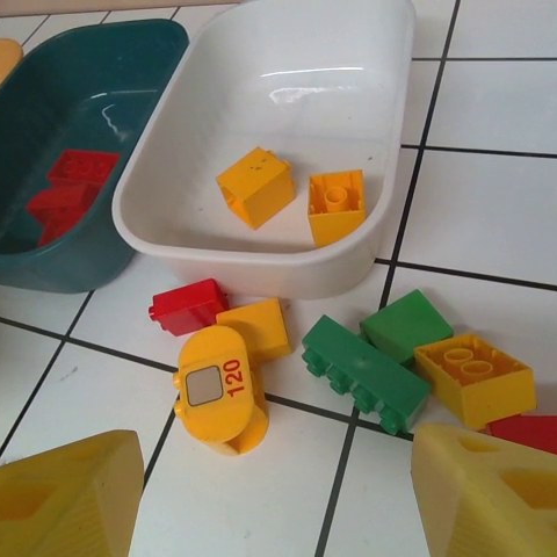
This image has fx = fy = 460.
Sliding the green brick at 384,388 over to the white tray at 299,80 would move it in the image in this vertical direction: up.
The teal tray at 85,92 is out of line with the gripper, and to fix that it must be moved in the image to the right.
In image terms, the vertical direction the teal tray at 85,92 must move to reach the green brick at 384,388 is down.
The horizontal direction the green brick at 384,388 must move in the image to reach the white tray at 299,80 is left.
